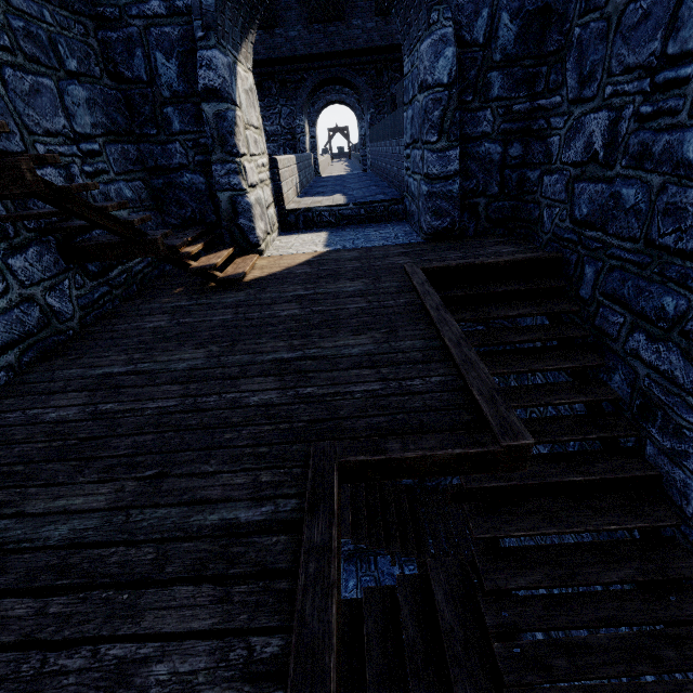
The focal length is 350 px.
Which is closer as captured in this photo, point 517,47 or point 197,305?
point 197,305

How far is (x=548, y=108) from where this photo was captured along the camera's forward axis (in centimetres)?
478

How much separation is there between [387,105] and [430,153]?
10.6 m

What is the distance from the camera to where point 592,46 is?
3.88 metres

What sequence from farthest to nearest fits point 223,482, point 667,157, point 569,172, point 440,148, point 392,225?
point 392,225 → point 440,148 → point 569,172 → point 667,157 → point 223,482

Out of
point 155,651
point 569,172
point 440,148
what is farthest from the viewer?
point 440,148

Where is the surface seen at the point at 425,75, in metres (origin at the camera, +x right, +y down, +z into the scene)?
(1.12, -3.87, 4.94)

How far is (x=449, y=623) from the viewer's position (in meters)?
2.81

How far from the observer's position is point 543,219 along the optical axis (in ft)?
16.9

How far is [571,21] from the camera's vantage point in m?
4.19

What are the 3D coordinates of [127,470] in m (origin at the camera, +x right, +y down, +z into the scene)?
(-1.27, 0.72, 2.01)

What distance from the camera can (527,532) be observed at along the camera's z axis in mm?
3074

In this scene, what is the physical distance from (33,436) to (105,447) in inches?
24.5

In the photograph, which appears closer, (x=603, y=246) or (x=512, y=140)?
(x=603, y=246)

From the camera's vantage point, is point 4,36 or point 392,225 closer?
point 4,36

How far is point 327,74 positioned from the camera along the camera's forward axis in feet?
46.8

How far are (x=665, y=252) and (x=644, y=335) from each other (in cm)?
81

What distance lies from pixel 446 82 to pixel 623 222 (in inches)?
117

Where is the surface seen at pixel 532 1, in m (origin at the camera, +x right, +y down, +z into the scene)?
(2.40, -4.46, 4.48)

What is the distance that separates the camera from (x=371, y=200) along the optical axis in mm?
7562

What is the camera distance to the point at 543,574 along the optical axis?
9.65 feet

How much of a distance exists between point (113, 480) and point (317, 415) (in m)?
1.22

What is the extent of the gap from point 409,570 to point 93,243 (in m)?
11.2
